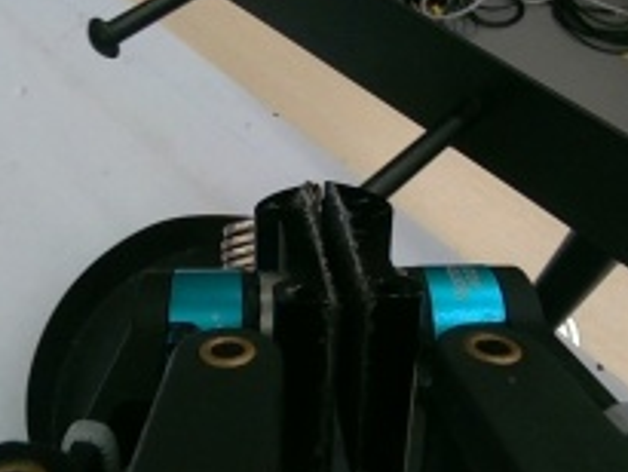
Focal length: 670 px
Report the depth difference of the spot at (605, 105) with respect to the spot at (488, 295).
a: 740 mm
b: 1858 mm
c: 1173 mm
Answer: c
Can you measure the spot at (363, 1) to the spot at (574, 65)?
a: 1295 mm
b: 4303 mm
c: 7844 mm
d: 2360 mm
Answer: a
So how far away from us is the spot at (537, 326) in this picture?
a: 45 mm
b: 24 mm
c: 13 mm
d: 84 mm
Answer: d
Need depth of the spot at (574, 65) from the camera.
a: 816 mm
b: 1305 mm
c: 511 mm
Answer: b
checking depth order, the spot at (237, 16) or the spot at (363, 1) nearer the camera?
a: the spot at (363, 1)
b: the spot at (237, 16)
Answer: a
